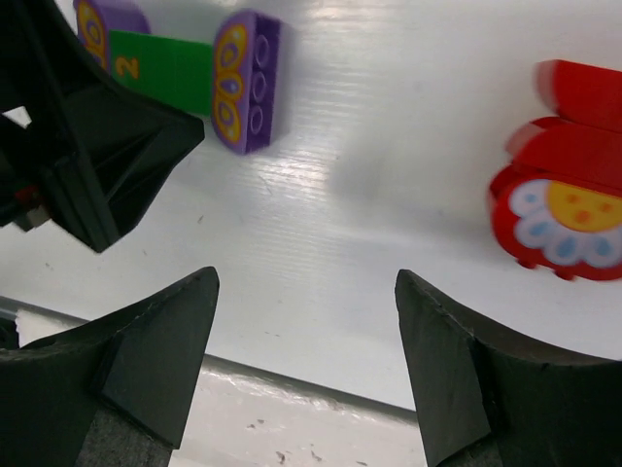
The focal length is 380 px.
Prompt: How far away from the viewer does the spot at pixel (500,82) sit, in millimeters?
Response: ~168 millimeters.

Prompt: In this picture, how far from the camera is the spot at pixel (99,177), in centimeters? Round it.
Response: ~15 centimeters.

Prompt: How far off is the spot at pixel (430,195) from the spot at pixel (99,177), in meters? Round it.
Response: ~0.15 meters.

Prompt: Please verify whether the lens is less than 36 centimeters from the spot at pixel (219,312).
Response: Yes.

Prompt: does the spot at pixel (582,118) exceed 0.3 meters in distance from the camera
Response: No.

